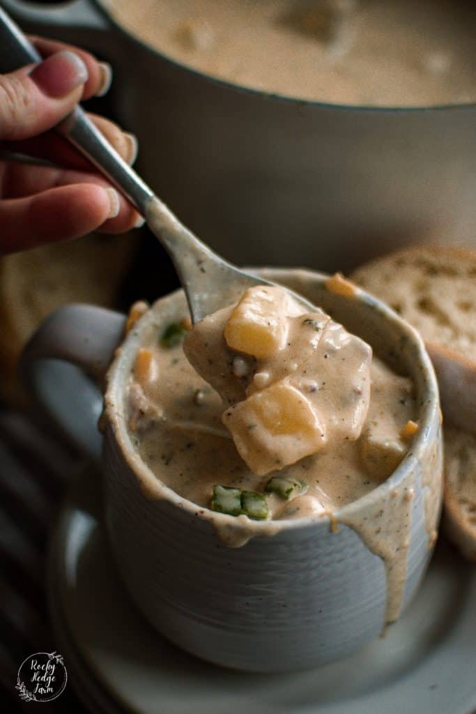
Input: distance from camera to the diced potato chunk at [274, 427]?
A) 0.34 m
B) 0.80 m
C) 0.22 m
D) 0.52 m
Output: A) 0.34 m
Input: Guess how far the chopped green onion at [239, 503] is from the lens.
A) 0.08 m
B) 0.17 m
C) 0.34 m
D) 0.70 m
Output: C) 0.34 m
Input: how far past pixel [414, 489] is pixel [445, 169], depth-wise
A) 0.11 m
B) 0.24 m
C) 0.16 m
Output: A) 0.11 m
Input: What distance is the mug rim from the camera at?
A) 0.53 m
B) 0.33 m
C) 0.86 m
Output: B) 0.33 m
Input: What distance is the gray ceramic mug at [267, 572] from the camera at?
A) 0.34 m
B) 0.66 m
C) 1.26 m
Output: A) 0.34 m
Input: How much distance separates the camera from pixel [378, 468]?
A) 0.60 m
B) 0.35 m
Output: B) 0.35 m
